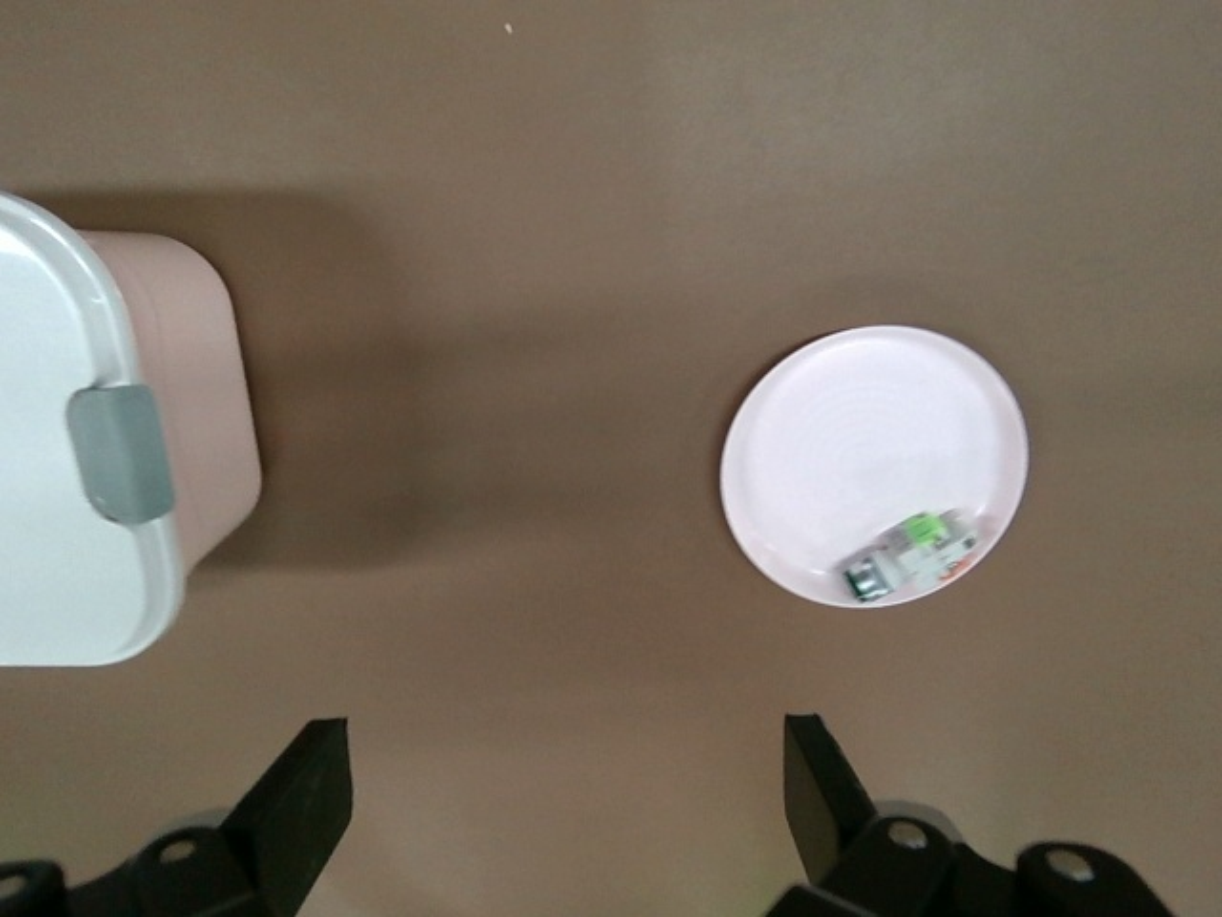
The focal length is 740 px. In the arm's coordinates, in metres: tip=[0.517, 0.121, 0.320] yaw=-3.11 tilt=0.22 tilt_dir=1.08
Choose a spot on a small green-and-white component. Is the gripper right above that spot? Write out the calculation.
Small green-and-white component: at (911, 554)
Where the gripper would land: (648, 401)
Error right in the image: about 0.163 m
Error up in the image: about -0.088 m
Image right, in the arm's axes = (cos(yaw), sin(yaw)) = (cos(-3.11), sin(-3.11)) = (-1.000, -0.032)
Image up, in the arm's axes = (-sin(yaw), cos(yaw)) = (0.032, -1.000)
Move = error right * image right + error up * image up = 0.163 * (-1.000, -0.032) + (-0.088) * (0.032, -1.000) = (-0.166, 0.083) m
Goal = tip + move = (0.517, 0.121) + (-0.166, 0.083) = (0.351, 0.204) m
Distance to move = sqrt((-0.166)^2 + 0.083^2) = 0.186 m
Lined up (within 0.02 m)? 0.186 >= 0.02, so no
